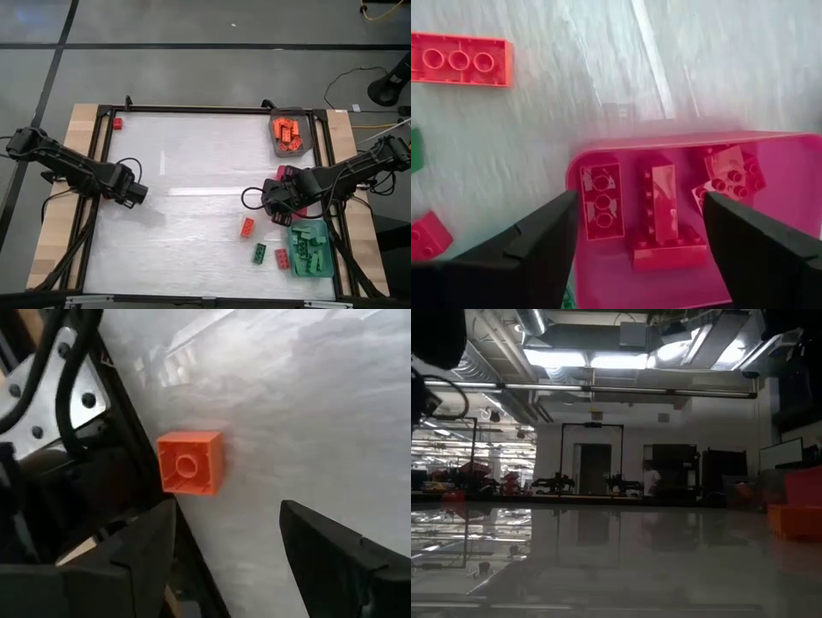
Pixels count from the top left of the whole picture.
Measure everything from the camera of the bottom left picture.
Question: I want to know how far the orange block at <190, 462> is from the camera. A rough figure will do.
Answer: Approx. 16 centimetres.

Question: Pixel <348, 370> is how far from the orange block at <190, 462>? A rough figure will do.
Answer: Approx. 9 centimetres.

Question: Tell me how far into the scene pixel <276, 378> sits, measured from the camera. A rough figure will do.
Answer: Approx. 15 centimetres.

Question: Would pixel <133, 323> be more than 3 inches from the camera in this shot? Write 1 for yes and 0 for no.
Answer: 1

